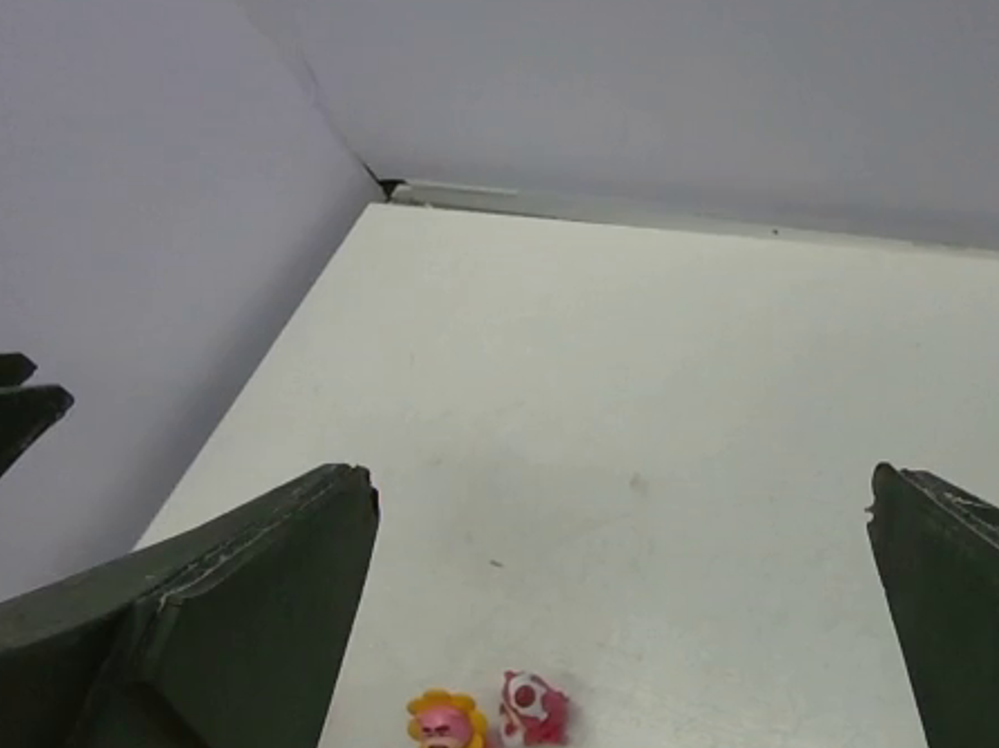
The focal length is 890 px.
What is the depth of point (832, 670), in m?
0.566
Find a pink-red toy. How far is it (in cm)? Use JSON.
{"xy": [531, 706], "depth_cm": 57.4}
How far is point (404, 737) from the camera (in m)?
0.637
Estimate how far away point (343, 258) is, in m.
1.009
